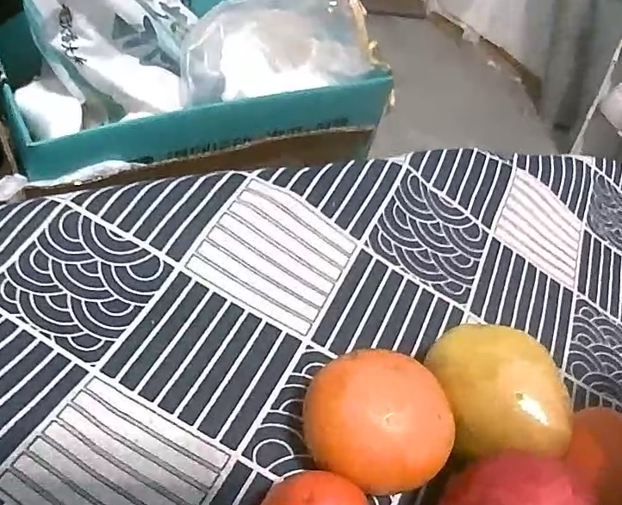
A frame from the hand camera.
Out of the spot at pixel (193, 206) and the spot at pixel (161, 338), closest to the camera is the spot at pixel (161, 338).
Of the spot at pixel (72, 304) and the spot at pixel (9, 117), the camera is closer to the spot at pixel (72, 304).
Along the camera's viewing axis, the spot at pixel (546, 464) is 7.0 inches out.
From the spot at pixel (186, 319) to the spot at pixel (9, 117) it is 11.0 inches.
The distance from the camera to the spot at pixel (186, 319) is 9.9 inches.
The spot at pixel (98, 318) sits 9.3 inches from the camera.
